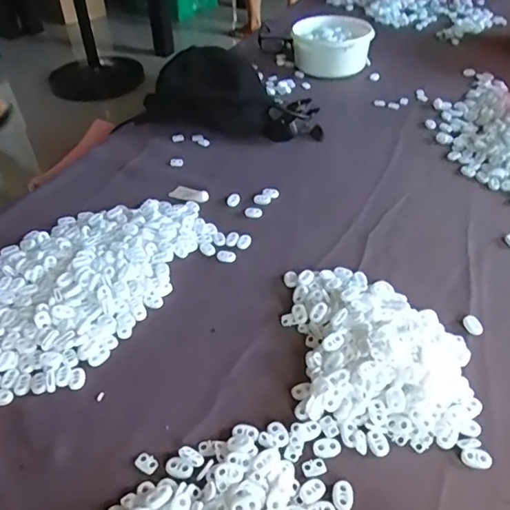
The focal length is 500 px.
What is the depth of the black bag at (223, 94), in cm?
82.7
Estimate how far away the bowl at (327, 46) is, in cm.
104.5
